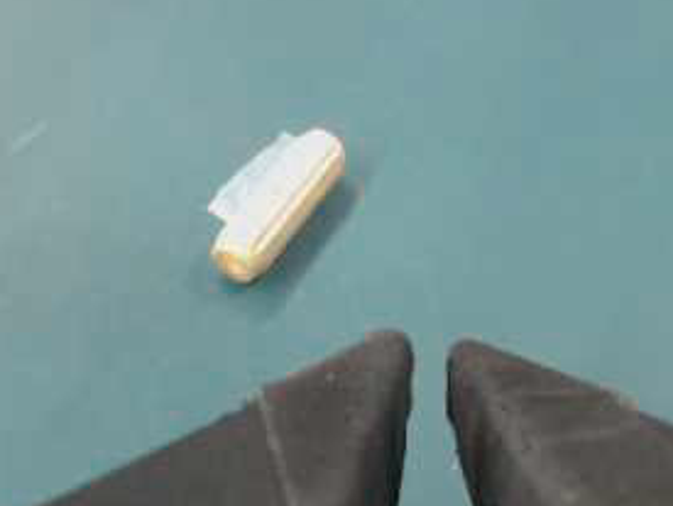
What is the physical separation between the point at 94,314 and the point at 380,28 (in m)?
0.065

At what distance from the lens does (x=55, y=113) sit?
0.720 ft

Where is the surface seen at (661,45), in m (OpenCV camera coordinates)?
(0.050, -0.032, 0.243)

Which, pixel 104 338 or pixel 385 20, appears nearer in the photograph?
pixel 104 338

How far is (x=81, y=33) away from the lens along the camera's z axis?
228mm

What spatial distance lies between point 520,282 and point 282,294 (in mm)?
32

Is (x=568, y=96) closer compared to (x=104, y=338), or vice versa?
(x=104, y=338)

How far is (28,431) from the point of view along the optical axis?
192mm

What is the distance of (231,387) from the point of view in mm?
199

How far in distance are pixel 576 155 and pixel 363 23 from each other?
3.7 cm

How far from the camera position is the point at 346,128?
22.5 cm

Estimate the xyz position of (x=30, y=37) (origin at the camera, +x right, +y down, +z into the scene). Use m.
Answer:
(-0.043, -0.030, 0.227)

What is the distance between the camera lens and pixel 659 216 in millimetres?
224

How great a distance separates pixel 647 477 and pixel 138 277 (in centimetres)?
11.2

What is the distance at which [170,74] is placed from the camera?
0.226m

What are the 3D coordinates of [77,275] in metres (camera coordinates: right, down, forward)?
(-0.033, 0.003, 0.205)

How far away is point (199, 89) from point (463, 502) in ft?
0.233

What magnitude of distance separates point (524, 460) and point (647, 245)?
10.8 cm

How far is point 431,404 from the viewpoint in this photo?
0.667 ft

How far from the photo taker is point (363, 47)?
0.234 m
